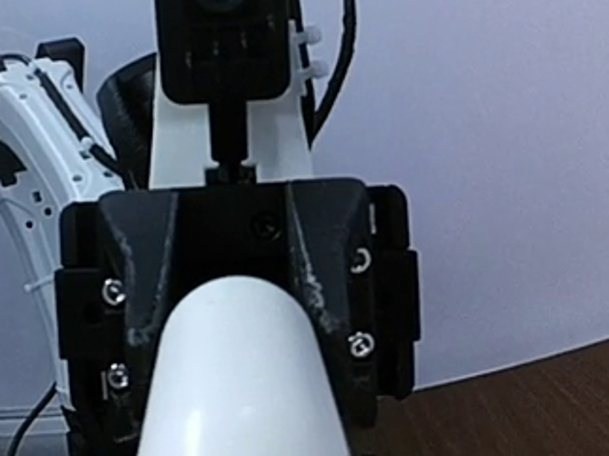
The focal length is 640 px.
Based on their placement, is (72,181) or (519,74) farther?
(519,74)

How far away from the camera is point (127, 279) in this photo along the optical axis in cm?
11.7

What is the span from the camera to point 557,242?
2.464 ft

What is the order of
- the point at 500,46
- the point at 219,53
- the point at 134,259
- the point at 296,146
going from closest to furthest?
the point at 134,259
the point at 219,53
the point at 296,146
the point at 500,46

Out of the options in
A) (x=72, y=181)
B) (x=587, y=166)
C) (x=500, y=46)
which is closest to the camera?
(x=72, y=181)

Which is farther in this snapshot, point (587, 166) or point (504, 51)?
point (587, 166)

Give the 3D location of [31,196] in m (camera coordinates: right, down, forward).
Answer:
(-0.207, -0.021, 0.456)

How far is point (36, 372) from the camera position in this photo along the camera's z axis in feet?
2.35

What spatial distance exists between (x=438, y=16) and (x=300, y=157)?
0.53 meters

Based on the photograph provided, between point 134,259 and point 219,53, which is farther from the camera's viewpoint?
point 219,53

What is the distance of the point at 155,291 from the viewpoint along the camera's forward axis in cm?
11.3

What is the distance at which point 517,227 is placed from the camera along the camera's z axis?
73.8 cm

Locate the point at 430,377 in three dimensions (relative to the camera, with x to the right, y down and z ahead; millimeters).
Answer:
(159, 187, 778)

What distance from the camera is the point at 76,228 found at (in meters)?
0.17

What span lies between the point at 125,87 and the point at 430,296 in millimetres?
573

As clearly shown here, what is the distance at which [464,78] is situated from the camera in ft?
2.23

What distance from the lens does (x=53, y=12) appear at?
60.5 centimetres

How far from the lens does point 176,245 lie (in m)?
0.13

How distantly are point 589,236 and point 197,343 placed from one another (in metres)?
0.77

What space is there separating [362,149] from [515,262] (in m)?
0.24

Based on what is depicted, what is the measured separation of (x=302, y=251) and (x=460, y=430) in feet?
1.83

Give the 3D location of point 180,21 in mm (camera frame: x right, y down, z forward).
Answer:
(-31, -52, 154)

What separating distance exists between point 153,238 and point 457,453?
541 millimetres
